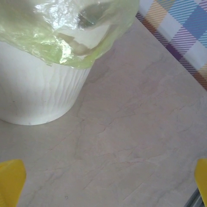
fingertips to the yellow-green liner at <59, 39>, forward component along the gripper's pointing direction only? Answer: The yellow-green liner at <59, 39> is 0.090 meters ahead.
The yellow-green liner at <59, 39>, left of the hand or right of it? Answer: Left, that's it.
